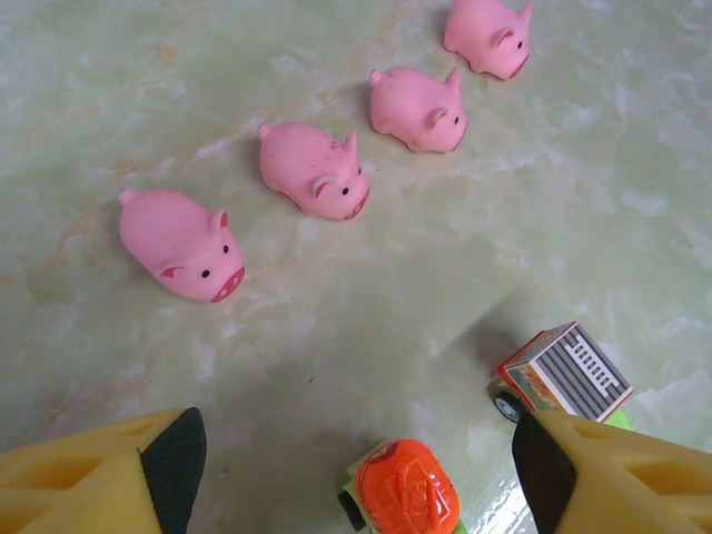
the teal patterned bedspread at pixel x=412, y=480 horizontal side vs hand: not in this picture
grey-topped block (x, y): x=565, y=373
